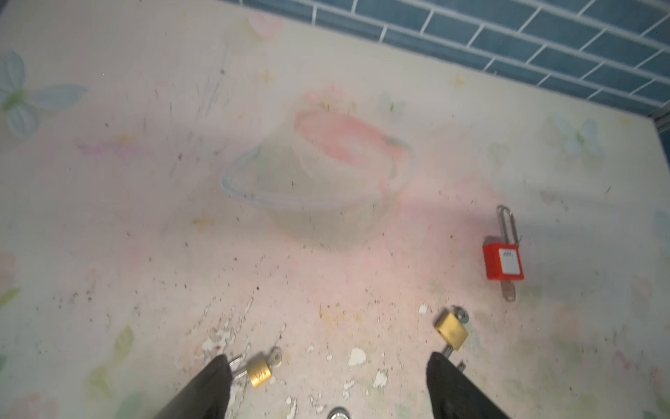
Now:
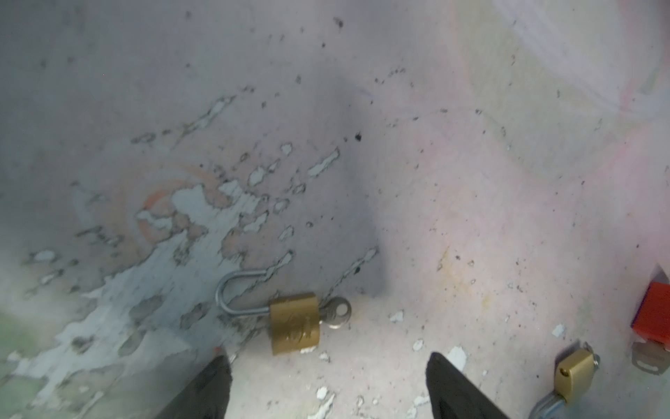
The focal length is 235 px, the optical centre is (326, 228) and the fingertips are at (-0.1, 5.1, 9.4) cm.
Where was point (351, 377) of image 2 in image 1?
[300, 387]
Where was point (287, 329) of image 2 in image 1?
[254, 374]
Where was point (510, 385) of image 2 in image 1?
[407, 354]
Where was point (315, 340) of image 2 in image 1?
[270, 374]
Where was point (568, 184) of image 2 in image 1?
[374, 240]
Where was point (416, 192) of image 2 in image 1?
[292, 292]
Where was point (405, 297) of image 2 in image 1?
[310, 337]
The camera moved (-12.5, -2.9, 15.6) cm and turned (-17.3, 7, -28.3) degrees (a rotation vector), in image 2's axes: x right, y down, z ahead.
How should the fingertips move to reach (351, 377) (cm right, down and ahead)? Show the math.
In image 1: (300, 387)
Lens distortion: small, but non-square pixels can throw off triangulation
Estimated depth ≈ 11.9 cm
Right of the camera ≈ 1.3 cm
Down from the camera ≈ 7.0 cm
Offset = (right, down, depth) − fingertips = (1.3, 7.0, 11.9) − (-0.1, 5.1, 9.4) = (1.4, 1.9, 2.5) cm
Between the fingers? no
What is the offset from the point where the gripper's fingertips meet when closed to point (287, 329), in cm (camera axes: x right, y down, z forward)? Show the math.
In image 1: (254, 374)
Lens distortion: small, but non-square pixels can throw off triangulation
Estimated depth ≈ 9.5 cm
Right of the camera ≈ -1.6 cm
Down from the camera ≈ 3.8 cm
Offset = (right, down, depth) − fingertips = (-1.6, 3.8, 9.5) − (-0.1, 5.1, 9.4) = (-1.5, -1.3, 0.1) cm
Between the fingers? maybe
